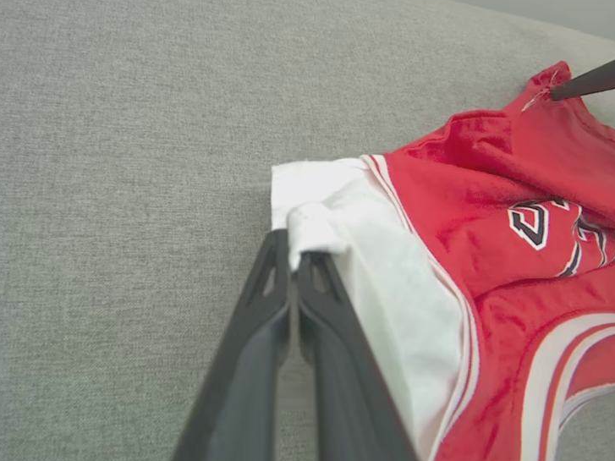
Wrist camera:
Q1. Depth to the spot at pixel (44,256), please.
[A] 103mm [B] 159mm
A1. B

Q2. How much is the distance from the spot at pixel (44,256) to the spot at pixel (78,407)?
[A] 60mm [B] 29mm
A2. A

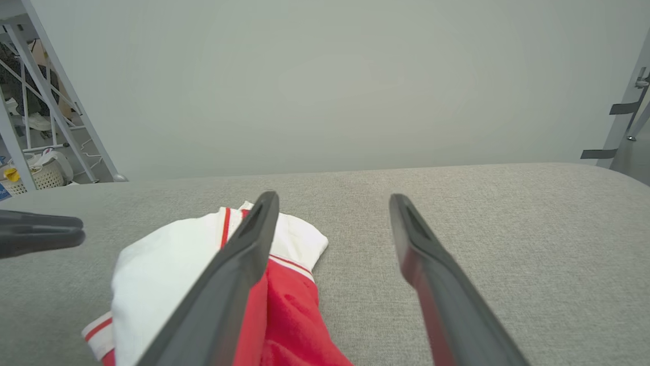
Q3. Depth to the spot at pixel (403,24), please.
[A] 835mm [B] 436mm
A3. B

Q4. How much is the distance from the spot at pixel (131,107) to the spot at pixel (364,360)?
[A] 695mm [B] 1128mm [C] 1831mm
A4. A

